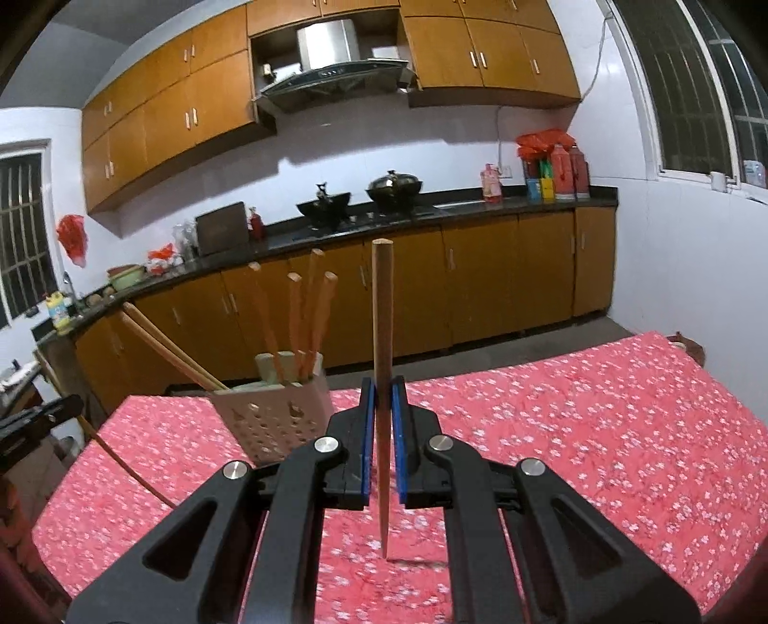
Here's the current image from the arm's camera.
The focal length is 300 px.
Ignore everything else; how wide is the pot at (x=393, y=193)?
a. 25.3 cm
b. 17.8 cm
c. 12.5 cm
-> a.
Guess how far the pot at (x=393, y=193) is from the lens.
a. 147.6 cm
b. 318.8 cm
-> a.
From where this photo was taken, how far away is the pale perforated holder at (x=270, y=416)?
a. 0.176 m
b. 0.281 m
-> b.
